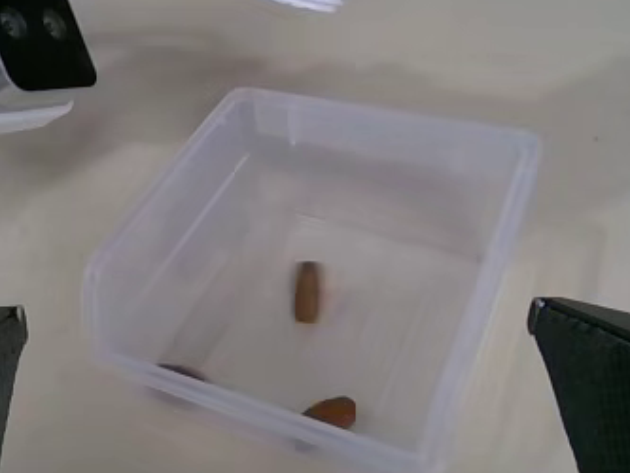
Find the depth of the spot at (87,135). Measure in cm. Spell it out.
thirty-two centimetres
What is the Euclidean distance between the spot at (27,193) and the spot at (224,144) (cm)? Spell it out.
nine centimetres
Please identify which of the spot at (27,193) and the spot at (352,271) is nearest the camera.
the spot at (352,271)
